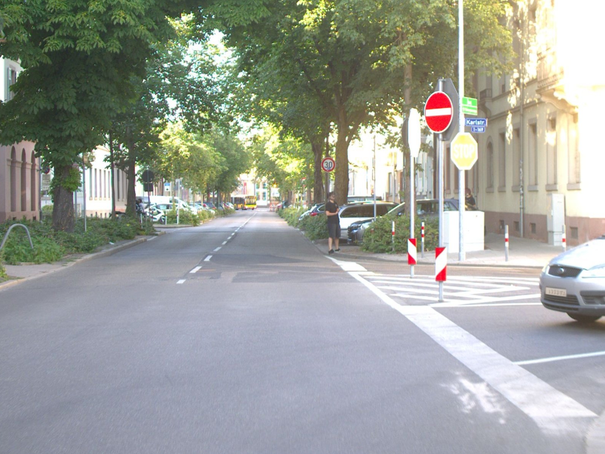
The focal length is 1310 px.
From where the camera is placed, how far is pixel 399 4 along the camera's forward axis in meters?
34.4

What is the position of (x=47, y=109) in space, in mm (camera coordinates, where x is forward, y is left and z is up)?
(36336, 7104, 3241)

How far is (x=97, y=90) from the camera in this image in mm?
37290

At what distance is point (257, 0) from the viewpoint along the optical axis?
118 ft

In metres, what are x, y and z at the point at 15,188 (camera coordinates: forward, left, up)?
(58.76, 12.92, 1.73)

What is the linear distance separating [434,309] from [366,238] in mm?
20357

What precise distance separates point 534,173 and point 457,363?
103 ft

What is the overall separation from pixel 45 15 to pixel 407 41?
1003cm

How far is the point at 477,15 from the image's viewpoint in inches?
1365

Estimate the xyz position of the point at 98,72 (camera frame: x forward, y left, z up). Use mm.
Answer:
(37248, 5821, 4382)

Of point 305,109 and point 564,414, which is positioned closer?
point 564,414

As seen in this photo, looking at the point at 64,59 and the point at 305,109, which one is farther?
the point at 305,109

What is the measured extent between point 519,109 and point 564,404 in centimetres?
3607

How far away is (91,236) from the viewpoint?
3761 centimetres

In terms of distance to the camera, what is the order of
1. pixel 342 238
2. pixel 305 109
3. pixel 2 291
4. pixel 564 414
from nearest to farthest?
pixel 564 414 < pixel 2 291 < pixel 342 238 < pixel 305 109

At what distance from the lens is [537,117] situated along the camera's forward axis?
137 feet

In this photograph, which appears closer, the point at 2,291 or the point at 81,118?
the point at 2,291

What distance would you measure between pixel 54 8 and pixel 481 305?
1989cm

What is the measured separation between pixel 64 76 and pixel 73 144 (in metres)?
1.97

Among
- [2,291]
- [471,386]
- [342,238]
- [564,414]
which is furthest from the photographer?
[342,238]

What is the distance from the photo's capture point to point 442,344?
1329 cm

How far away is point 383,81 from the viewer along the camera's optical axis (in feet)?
140

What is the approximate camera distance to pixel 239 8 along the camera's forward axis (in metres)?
35.9
